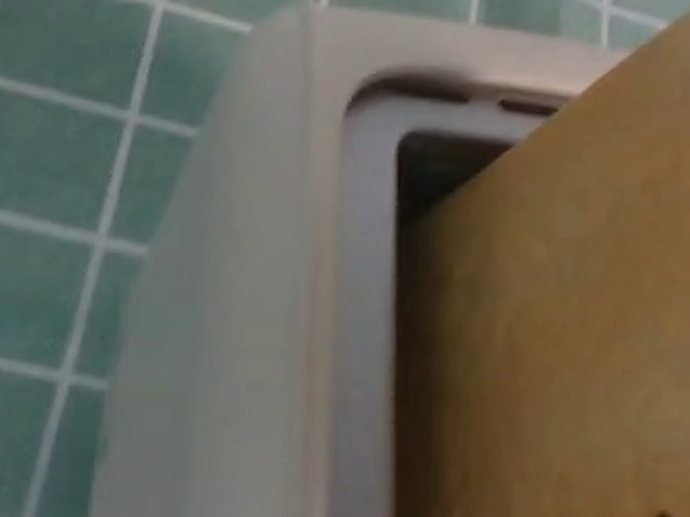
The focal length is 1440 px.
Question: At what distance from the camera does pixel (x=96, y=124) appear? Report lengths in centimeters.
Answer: 40.5 centimeters

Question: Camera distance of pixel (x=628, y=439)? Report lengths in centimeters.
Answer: 14.8 centimeters

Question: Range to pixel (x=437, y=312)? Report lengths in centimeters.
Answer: 21.0 centimeters

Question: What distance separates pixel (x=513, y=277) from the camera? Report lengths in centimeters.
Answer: 18.6 centimeters

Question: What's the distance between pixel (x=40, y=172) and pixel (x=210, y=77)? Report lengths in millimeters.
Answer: 59 millimeters

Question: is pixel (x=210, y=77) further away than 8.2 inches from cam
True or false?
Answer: true

